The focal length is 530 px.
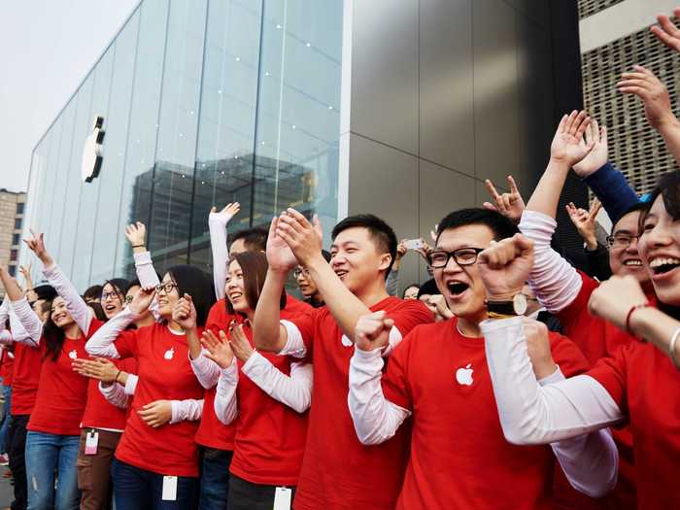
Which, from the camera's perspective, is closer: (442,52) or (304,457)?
(304,457)

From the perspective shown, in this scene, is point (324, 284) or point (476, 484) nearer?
point (476, 484)

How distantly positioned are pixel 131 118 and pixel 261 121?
18.8 feet

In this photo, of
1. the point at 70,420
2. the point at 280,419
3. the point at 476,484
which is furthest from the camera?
the point at 70,420

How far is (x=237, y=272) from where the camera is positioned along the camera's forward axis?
2.23 m

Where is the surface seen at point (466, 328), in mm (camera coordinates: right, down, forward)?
(339, 197, 1416)

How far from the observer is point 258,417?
79.7 inches

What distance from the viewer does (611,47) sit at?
212 inches

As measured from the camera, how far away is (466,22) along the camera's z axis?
6.57 meters

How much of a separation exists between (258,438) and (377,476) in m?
0.62

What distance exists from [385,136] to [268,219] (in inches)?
60.3

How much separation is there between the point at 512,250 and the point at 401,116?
15.5ft

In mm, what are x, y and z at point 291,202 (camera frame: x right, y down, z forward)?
(-507, -553, 5590)

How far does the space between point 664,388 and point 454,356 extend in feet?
1.54

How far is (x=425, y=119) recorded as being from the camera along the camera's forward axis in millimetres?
5848

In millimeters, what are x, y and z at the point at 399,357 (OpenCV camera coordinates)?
(164, 282, 1452)

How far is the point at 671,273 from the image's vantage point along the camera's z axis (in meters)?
1.03

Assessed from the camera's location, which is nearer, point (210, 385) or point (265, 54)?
point (210, 385)

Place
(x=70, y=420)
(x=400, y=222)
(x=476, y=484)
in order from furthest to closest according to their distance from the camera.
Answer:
(x=400, y=222)
(x=70, y=420)
(x=476, y=484)

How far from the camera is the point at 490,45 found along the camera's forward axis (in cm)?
683

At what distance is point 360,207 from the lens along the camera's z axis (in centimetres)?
501

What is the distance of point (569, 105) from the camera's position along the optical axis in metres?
7.08

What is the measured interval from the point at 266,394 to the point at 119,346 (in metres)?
1.29
